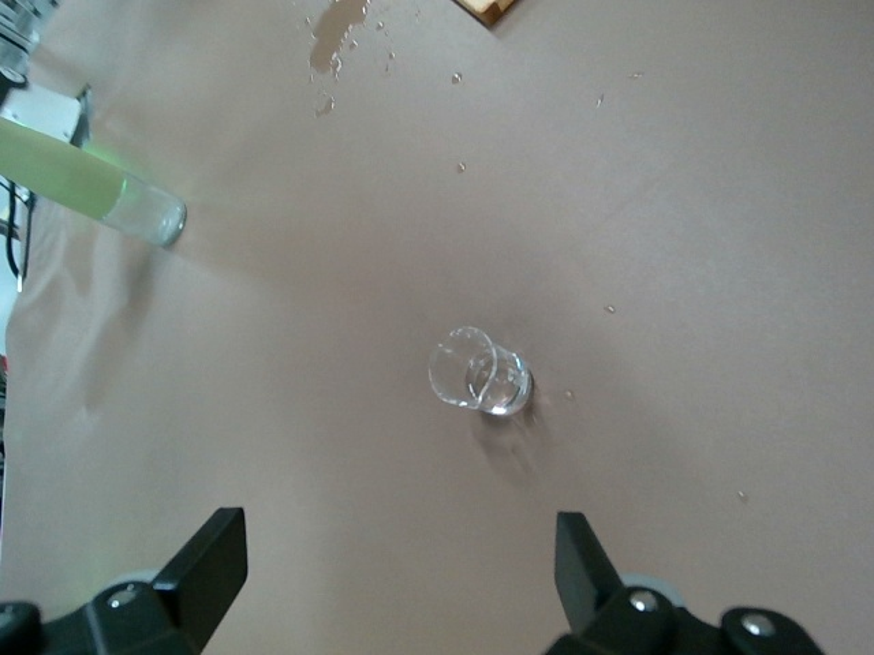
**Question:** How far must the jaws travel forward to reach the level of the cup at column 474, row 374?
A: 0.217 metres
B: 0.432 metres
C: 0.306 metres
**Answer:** A

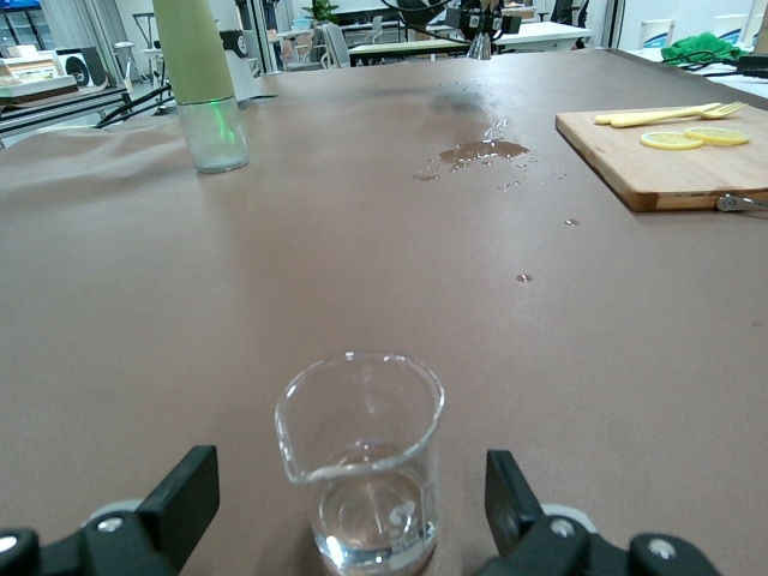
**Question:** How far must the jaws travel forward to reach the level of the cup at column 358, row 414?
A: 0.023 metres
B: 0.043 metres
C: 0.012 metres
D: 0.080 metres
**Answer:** B

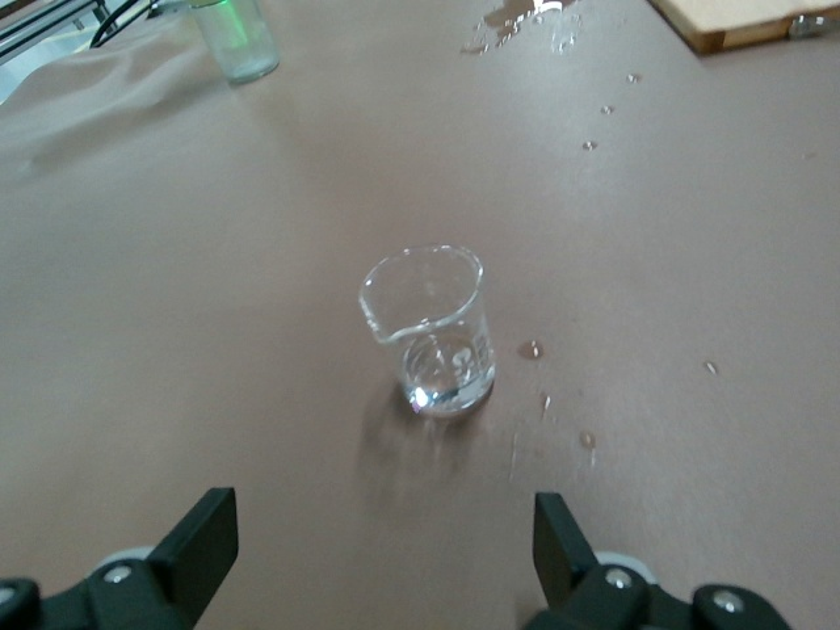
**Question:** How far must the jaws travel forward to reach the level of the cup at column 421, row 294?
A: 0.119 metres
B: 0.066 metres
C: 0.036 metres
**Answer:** A

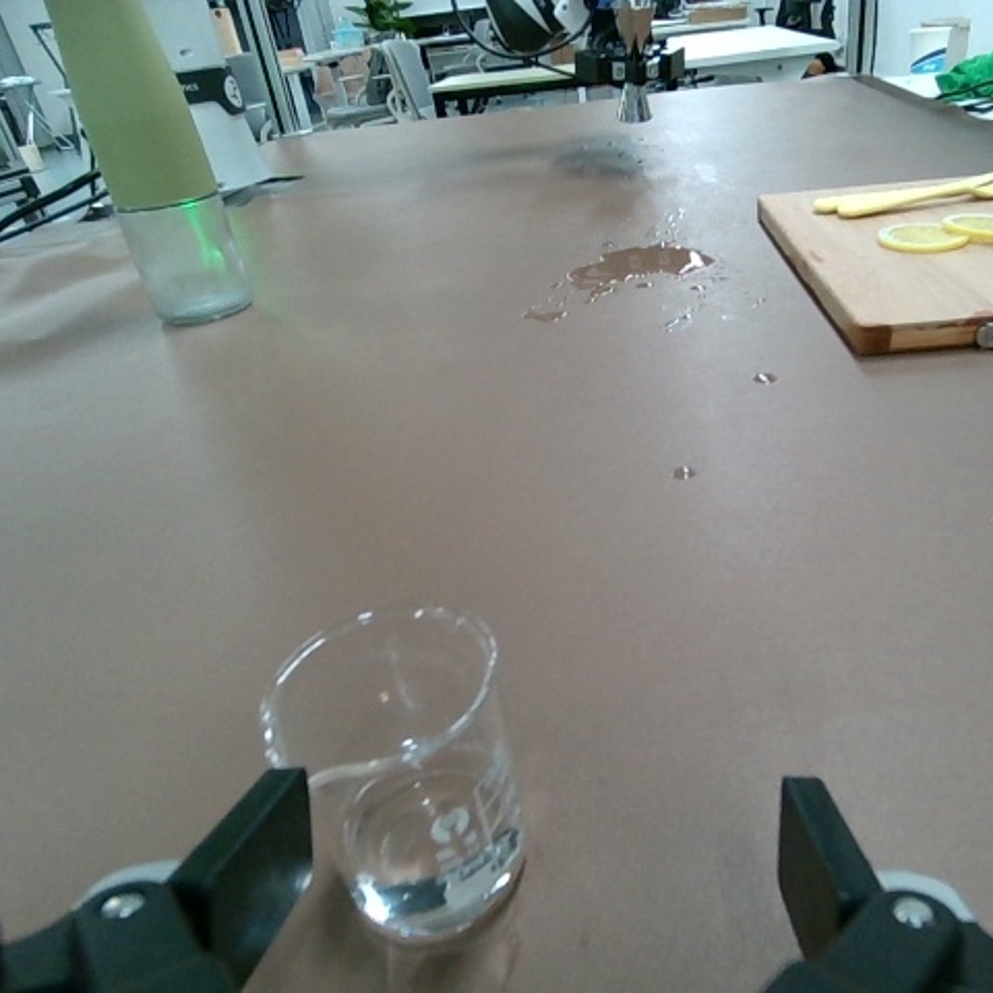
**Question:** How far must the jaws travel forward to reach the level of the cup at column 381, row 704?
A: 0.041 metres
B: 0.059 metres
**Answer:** A

